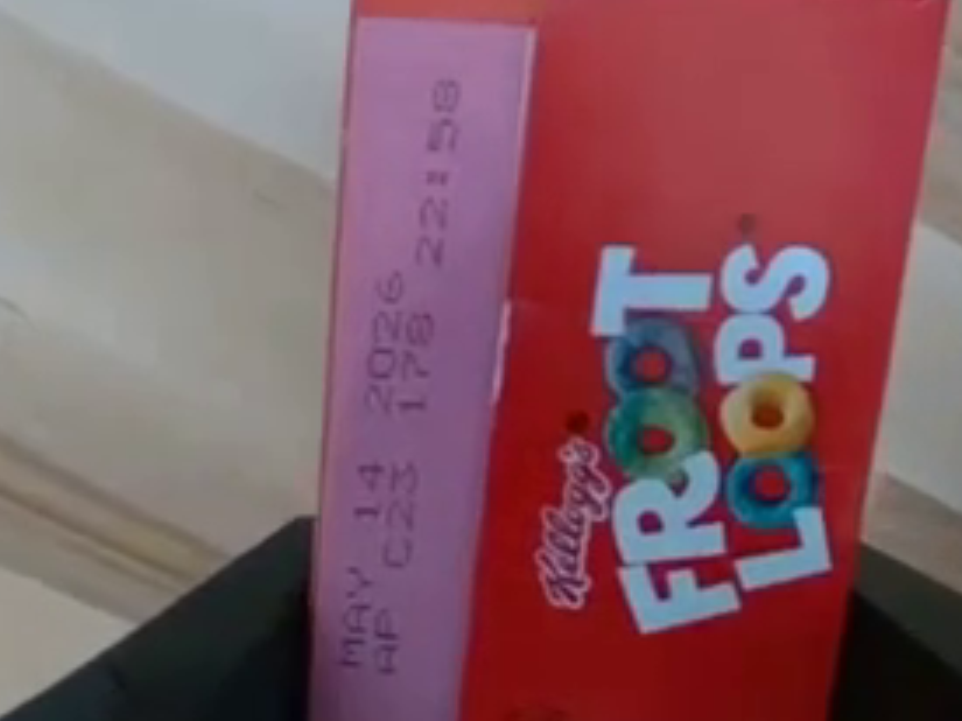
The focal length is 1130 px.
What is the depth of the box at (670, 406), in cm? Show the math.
Real size ≈ 4.1 cm
Edges: (331, 366), (873, 430)
Apparent size = √((873 − 331)² + (430 − 366)²) = 546 px
Distance from the camera = focal length × real size / apparent size = 1130 × 4.1 / 546 = 8.5 cm
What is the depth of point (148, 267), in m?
0.199
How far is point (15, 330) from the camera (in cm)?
19.8
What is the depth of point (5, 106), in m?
0.193
